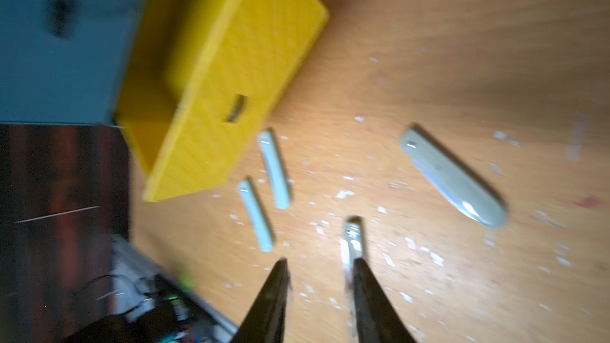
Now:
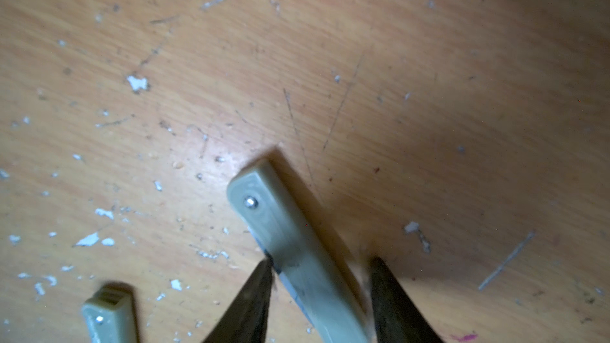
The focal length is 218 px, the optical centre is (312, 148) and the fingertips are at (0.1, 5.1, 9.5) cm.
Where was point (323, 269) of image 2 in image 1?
[458, 168]
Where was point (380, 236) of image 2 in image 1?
[484, 146]
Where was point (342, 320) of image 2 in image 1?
[479, 196]
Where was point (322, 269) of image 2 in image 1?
[456, 168]
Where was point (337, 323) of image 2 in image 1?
[475, 199]
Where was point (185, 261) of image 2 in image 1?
[385, 194]
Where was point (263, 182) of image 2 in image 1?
[414, 133]
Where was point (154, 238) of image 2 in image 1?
[370, 184]
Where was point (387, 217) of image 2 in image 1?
[482, 135]
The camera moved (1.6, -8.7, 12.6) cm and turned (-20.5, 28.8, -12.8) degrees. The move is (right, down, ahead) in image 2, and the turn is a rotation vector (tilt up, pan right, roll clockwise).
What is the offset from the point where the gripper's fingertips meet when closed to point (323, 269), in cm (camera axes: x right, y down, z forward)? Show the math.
Match in image 1: (458, 168)
Lens distortion: small
Corrected for the turn = (458, 168) rotated by (20.5, -28.8, 12.8) degrees = (333, 107)
Parallax in y = 107 - 269 = -162 px
Pixels from centre = 107 - 148 = -41 px
Depth = (focal length · move down - pixels from centre · move ahead) / parallax = (218 · (-8.7) - (-41) · 12.6) / (-162) = (-1896.6 - (-516.6)) / (-162) = -1380 / (-162) = 8.5 cm
Right of the camera ≈ 0.4 cm
Down from the camera ≈ 4.4 cm
From the fingertips = (right, down, depth) - fingertips = (0.4, 4.4, 8.5) - (0.1, 5.1, 9.5) = (0.3, -0.7, -1.0) cm
Is that point where the fingertips would close? maybe
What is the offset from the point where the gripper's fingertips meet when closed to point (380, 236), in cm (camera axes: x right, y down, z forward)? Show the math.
Match in image 1: (484, 146)
Lens distortion: small
Corrected for the turn = (484, 146) rotated by (20.5, -28.8, 12.8) degrees = (357, 94)
Parallax in y = 94 - 236 = -142 px
Pixels from centre = 94 - 148 = -54 px
Depth = (focal length · move down - pixels from centre · move ahead) / parallax = (218 · (-8.7) - (-54) · 12.6) / (-142) = (-1896.6 - (-680.4)) / (-142) = -1216.2 / (-142) = 8.6 cm
Right of the camera ≈ 2.7 cm
Down from the camera ≈ 3.3 cm
From the fingertips = (right, down, depth) - fingertips = (2.7, 3.3, 8.6) - (0.1, 5.1, 9.5) = (2.6, -1.8, -0.9) cm
Is that point where the fingertips would close? no
